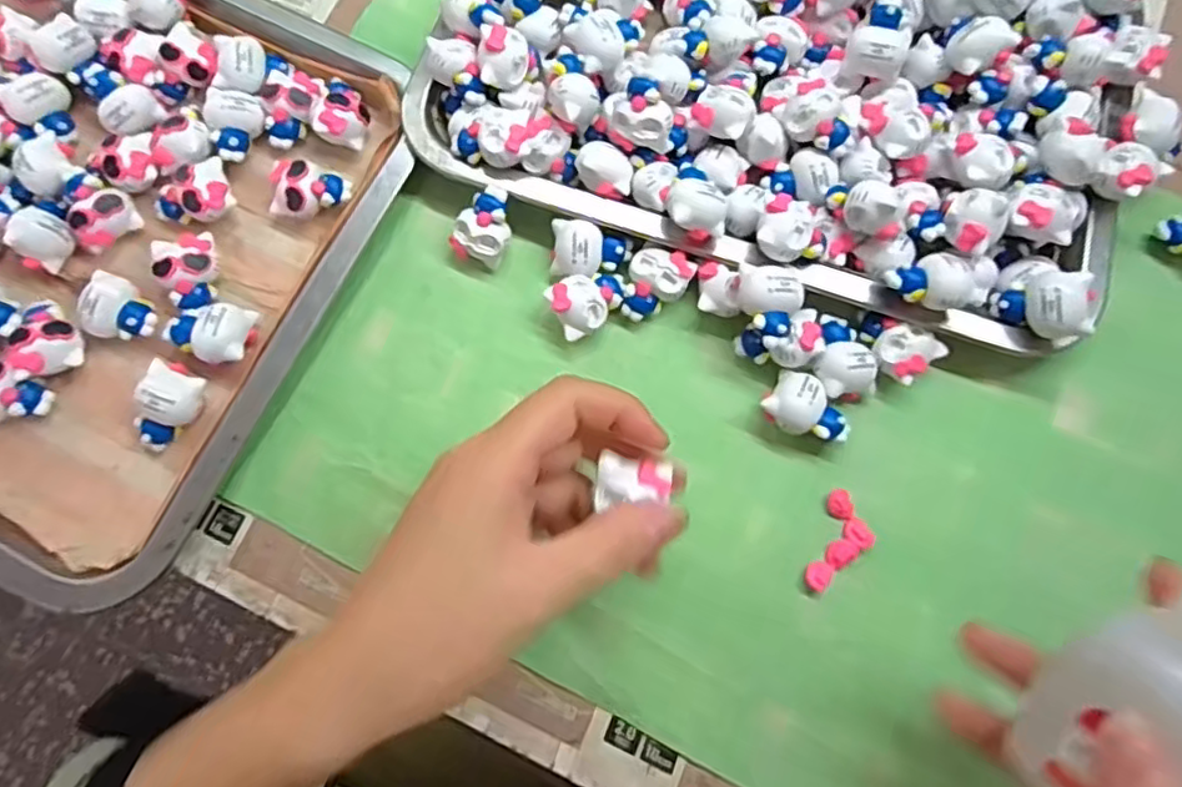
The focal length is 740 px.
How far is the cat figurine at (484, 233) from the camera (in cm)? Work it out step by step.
Opposite edges: (499, 188), (470, 260)
Real size ~ 3.4 cm
Size in pixels = sqrt((499 - 470)**2 + (260 - 188)**2) = 78 px
Distance from the camera = focal length * real size / size in pixels = 740 * 3.4 / 78 = 32.3 cm
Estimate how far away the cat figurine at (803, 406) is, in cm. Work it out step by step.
Opposite edges: (763, 416), (845, 416)
Real size ~ 3.3 cm
Size in pixels = 845 - 763 = 82 px
Distance from the camera = focal length * real size / size in pixels = 740 * 3.3 / 82 = 29.8 cm
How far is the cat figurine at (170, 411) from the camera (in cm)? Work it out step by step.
Opposite edges: (188, 369), (140, 443)
Real size ~ 3.6 cm
Size in pixels = sqrt((188 - 140)**2 + (443 - 369)**2) = 88 px
Distance from the camera = focal length * real size / size in pixels = 740 * 3.6 / 88 = 30.3 cm
